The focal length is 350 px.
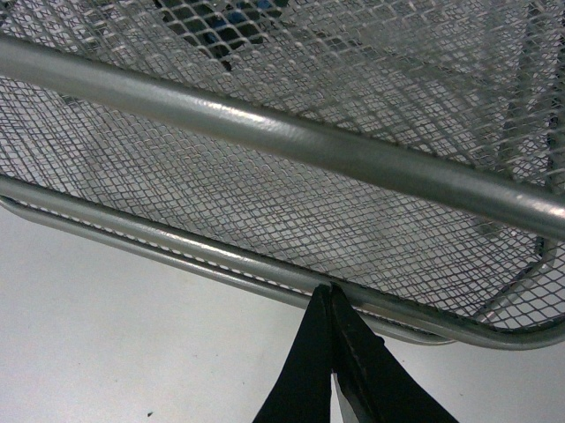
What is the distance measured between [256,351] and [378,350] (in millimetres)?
131

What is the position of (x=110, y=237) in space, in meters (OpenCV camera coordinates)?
(-0.060, 0.008, 0.121)

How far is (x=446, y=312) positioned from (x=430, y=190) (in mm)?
40

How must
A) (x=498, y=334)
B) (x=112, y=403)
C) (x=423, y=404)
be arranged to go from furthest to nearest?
(x=112, y=403) > (x=498, y=334) > (x=423, y=404)

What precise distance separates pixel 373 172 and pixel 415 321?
0.046m

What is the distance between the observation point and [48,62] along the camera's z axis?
0.256ft

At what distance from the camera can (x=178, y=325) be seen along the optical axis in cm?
19.4

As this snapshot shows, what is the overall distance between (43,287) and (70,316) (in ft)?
0.079

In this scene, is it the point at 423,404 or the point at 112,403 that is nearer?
the point at 423,404

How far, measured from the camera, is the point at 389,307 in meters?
0.094

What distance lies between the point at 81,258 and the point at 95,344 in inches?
1.94

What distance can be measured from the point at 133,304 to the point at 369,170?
17.1 cm

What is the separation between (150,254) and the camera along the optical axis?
0.391 feet

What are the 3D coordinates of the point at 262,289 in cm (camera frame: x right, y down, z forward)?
(-0.7, 2.4, 11.5)

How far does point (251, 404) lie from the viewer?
0.606 feet

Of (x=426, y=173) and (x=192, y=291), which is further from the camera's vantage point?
(x=192, y=291)

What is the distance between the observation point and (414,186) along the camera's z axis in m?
0.073

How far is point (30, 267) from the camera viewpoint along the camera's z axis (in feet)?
0.668

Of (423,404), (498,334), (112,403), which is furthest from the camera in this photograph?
(112,403)

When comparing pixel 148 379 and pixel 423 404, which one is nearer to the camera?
pixel 423 404

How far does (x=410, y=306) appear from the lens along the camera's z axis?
94mm

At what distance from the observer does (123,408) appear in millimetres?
186

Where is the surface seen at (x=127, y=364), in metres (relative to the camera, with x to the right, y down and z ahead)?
(-0.085, 0.081, 0.191)
